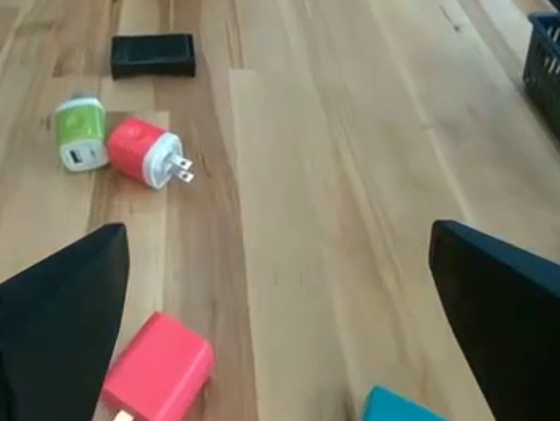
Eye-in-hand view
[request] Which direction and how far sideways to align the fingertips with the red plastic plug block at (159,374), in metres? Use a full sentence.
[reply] The off-center distance of the red plastic plug block at (159,374) from the gripper centerline is 0.043 metres left.
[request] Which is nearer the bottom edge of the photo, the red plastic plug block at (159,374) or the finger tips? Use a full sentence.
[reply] The red plastic plug block at (159,374) is nearer the bottom of the photo than the finger tips.
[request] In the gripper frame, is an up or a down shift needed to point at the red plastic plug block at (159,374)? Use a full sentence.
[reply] In the gripper frame, pointing straight at the red plastic plug block at (159,374) requires the gripper to move down.
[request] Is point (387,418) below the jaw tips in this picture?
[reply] Yes.
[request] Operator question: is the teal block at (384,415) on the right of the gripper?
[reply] Yes
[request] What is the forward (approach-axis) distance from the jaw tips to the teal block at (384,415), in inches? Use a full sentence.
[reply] Looking down the gripper's axis, the fingertips are behind the teal block at (384,415) by 2.5 inches.
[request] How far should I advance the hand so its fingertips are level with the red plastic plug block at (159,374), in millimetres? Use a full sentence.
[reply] Moving straight along its axis, the tool tip reaches the level of the red plastic plug block at (159,374) after 63 millimetres.
